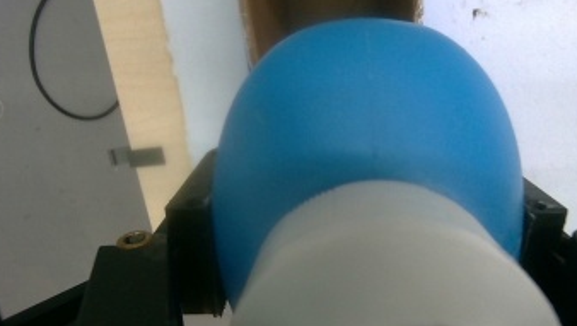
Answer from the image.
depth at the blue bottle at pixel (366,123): 7 centimetres.
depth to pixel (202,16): 38 centimetres.
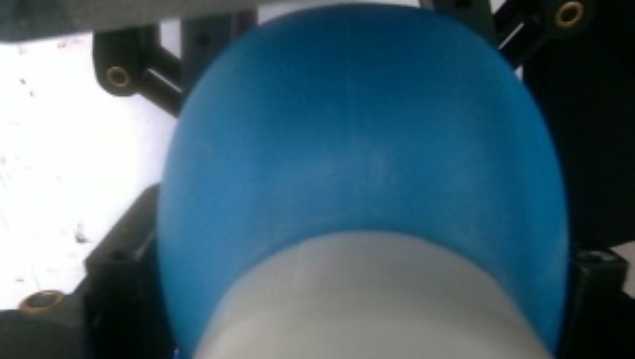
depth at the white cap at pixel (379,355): 5 centimetres.
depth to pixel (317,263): 6 centimetres.
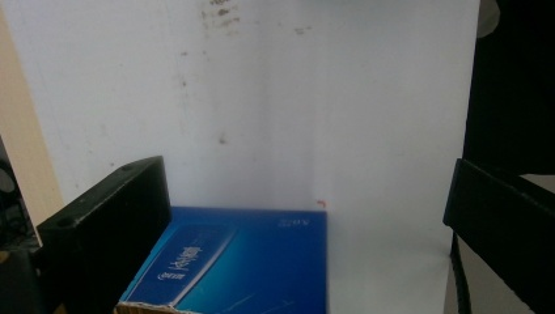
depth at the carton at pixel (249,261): 25 centimetres.
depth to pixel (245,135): 32 centimetres.
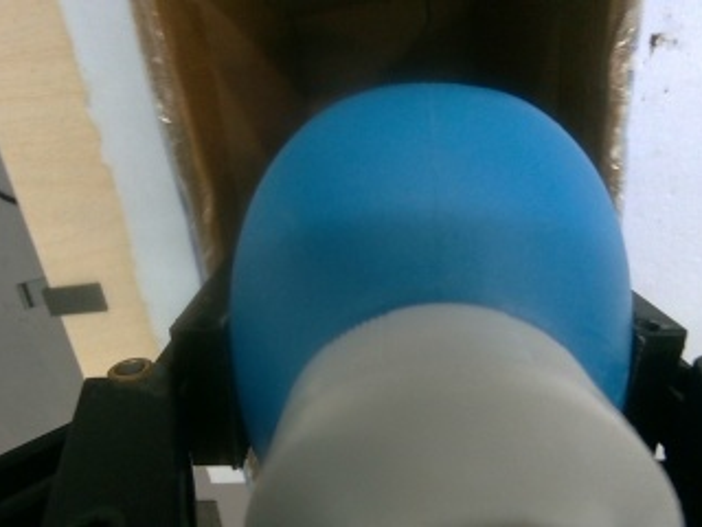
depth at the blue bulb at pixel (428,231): 8 centimetres.
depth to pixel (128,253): 32 centimetres.
